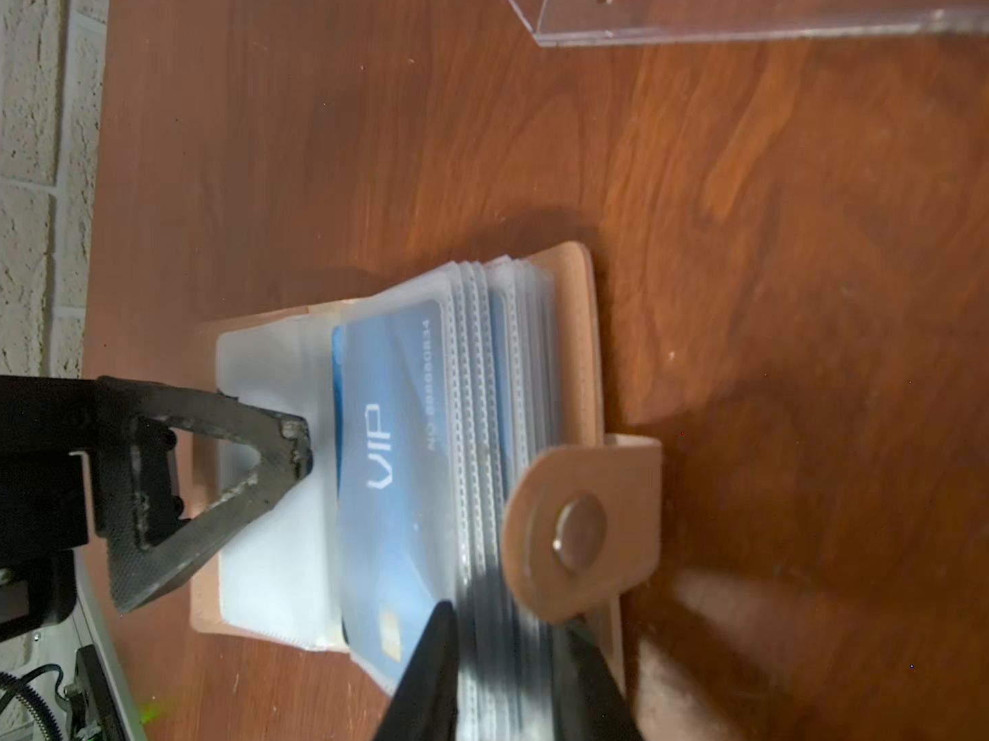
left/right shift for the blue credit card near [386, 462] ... left 0.030 m
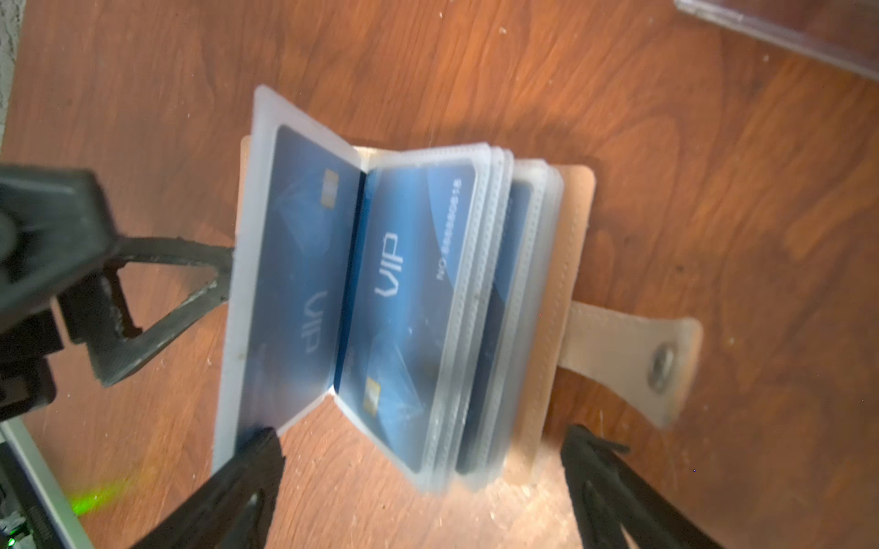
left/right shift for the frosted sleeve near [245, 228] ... left 0.042 m
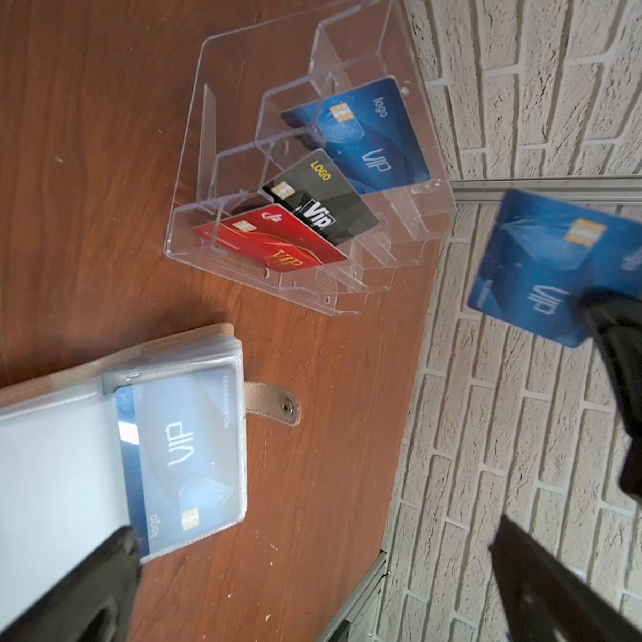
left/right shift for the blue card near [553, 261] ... right 0.116 m
